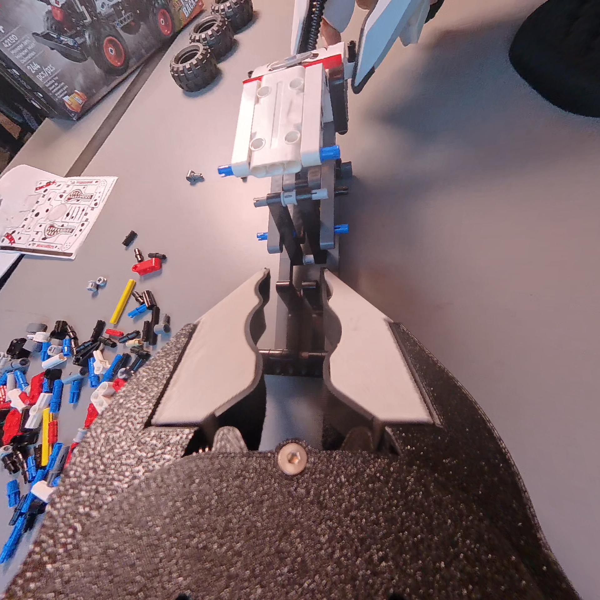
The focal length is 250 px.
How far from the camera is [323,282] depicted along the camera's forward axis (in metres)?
0.129

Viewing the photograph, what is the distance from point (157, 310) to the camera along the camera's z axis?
7.88 inches

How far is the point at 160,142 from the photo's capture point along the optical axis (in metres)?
0.290

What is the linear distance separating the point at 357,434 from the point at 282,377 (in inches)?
4.03

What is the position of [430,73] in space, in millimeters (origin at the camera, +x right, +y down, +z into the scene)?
(114, -198, 221)

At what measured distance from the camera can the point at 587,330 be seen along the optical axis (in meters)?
0.128

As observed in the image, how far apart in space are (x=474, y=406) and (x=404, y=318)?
0.089m

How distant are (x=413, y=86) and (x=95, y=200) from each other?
1.110ft

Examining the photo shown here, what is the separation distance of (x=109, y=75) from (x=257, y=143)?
16.77 inches

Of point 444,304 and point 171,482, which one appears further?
point 444,304

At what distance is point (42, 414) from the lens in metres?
0.189

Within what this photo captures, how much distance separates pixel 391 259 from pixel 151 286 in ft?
0.634

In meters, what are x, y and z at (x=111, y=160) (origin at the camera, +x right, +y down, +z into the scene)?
(-0.227, -0.168, 0.303)

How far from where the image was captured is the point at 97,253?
9.73 inches

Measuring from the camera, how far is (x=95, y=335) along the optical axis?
0.203 metres

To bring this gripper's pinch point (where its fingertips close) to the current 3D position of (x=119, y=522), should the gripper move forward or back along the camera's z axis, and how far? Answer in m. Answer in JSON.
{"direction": "back", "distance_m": 0.109}

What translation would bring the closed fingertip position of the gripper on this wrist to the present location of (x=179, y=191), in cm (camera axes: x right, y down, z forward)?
(-12.0, -9.3, 9.7)

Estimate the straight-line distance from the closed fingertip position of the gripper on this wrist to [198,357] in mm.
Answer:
85

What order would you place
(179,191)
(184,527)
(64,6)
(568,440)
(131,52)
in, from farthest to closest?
(131,52) → (64,6) → (179,191) → (568,440) → (184,527)

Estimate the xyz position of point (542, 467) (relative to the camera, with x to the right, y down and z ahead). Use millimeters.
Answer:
(110, 76, 114)

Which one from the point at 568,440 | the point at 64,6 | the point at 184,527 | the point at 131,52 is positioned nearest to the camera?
the point at 184,527

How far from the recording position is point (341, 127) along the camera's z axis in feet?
0.521

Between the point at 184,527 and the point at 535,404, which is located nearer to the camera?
the point at 184,527

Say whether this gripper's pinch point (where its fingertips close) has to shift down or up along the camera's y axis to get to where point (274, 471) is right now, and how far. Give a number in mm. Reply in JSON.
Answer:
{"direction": "down", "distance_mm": 49}

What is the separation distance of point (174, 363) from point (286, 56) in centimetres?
36.5

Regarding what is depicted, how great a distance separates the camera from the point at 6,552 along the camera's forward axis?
15.6 centimetres

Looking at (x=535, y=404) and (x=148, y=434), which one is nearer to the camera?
(x=148, y=434)
